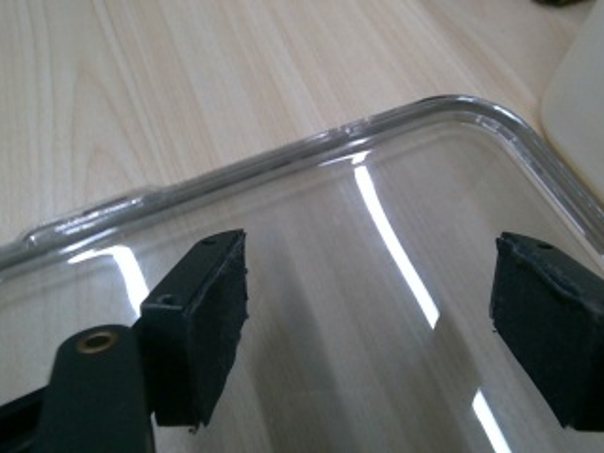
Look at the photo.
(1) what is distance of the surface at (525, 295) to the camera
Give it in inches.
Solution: 3.1 inches, roughly.
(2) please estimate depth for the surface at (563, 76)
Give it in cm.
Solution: 13.2 centimeters from the camera.
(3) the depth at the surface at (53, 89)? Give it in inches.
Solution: The camera is 6.5 inches from the surface at (53, 89).
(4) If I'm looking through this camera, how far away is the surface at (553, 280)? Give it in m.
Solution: About 0.070 meters.
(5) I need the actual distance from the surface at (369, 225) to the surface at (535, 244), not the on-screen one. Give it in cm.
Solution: Looks like 5.7 centimeters.
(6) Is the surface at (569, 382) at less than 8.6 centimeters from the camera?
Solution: Yes.
